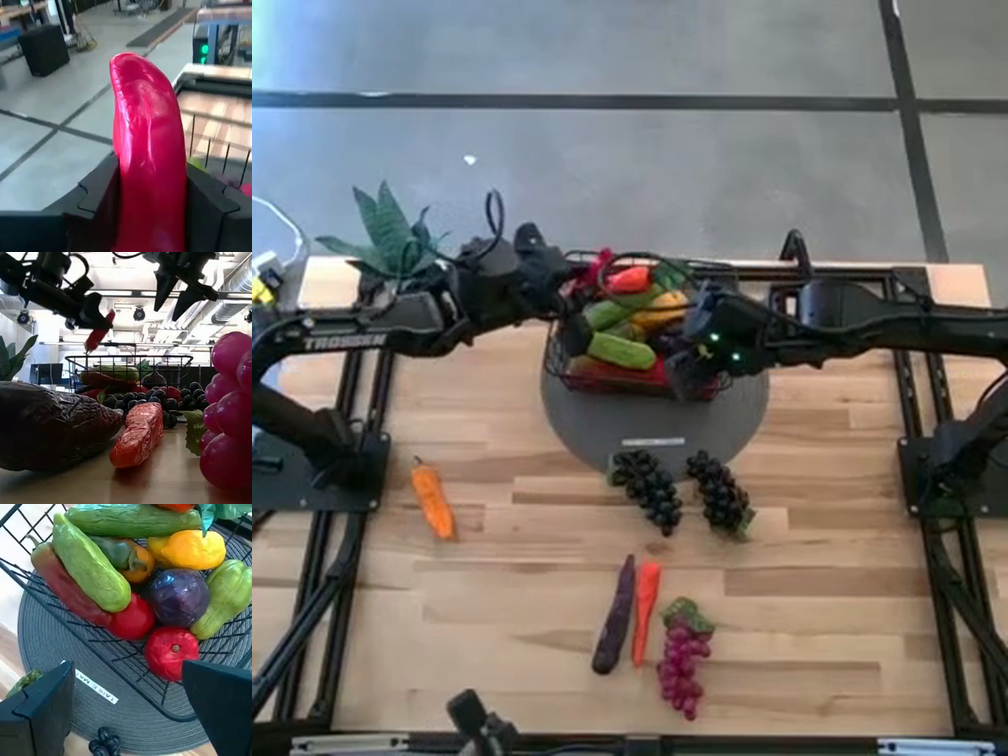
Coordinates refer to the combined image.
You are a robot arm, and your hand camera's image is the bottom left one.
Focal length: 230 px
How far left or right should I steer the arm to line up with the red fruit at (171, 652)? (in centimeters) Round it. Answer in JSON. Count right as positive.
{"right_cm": 6}

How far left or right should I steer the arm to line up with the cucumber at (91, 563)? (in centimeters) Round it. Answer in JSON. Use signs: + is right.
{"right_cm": -3}

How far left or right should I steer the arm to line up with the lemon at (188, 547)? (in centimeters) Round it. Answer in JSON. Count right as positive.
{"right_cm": 8}

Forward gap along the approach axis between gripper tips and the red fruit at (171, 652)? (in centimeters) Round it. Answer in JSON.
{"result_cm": 14}

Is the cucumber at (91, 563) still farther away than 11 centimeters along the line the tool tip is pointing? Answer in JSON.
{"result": true}

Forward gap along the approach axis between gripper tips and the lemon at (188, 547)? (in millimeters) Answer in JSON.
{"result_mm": 180}

